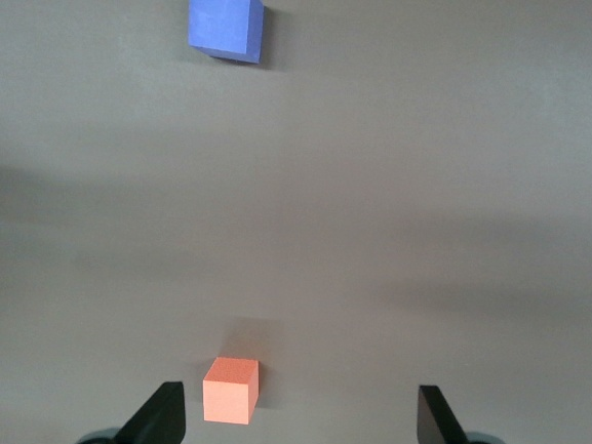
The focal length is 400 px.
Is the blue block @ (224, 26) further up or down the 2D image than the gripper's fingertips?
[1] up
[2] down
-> [1]
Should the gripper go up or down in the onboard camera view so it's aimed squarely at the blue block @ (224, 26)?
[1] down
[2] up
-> [2]
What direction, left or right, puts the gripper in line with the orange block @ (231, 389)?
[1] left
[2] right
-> [1]
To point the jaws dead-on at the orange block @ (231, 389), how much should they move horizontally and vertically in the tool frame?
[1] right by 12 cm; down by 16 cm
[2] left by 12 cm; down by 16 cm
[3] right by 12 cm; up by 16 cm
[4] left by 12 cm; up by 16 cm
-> [2]
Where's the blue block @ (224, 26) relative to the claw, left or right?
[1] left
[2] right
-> [1]
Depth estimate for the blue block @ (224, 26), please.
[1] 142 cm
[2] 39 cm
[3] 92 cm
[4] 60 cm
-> [2]
